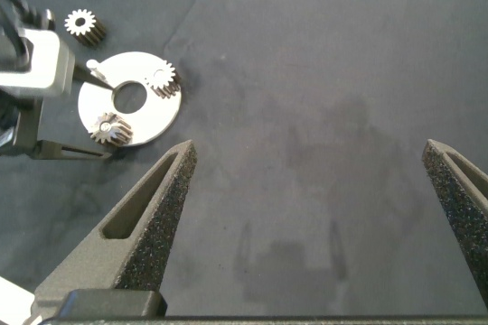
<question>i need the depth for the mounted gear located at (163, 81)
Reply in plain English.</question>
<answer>The distance from the camera to the mounted gear located at (163, 81) is 15.4 in.</answer>
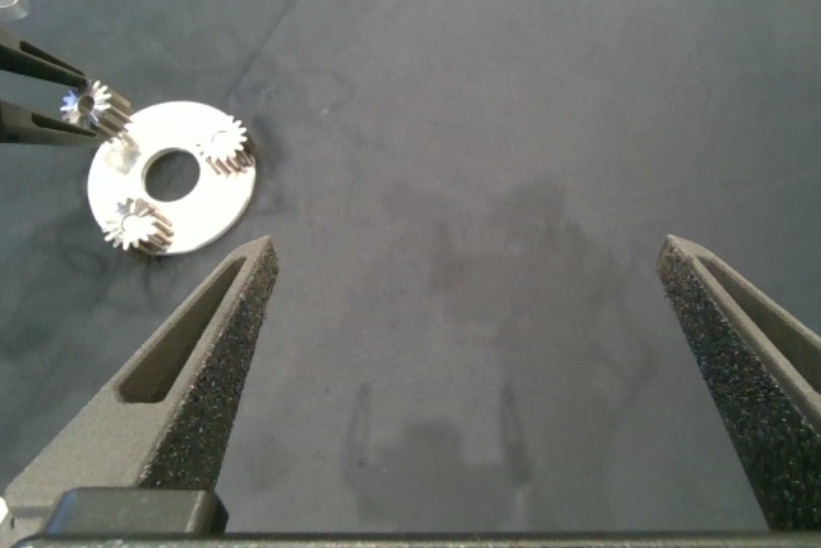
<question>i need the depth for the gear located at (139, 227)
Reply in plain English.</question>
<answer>The distance from the camera to the gear located at (139, 227) is 15.8 in.</answer>
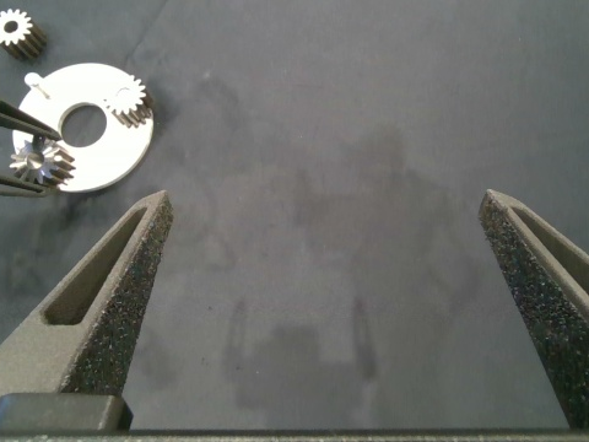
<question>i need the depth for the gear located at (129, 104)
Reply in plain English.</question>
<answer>The distance from the camera to the gear located at (129, 104) is 15.3 in.</answer>
